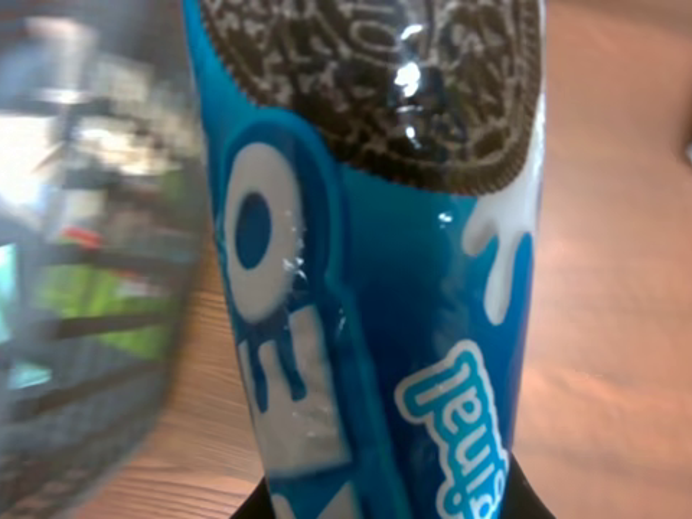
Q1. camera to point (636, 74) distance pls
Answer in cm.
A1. 45.2 centimeters.

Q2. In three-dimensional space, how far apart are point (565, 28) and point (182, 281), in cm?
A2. 45.6 centimeters.

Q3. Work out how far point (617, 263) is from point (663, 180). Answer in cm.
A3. 9.7 centimeters.

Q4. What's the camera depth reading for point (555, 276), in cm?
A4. 44.0 centimeters.

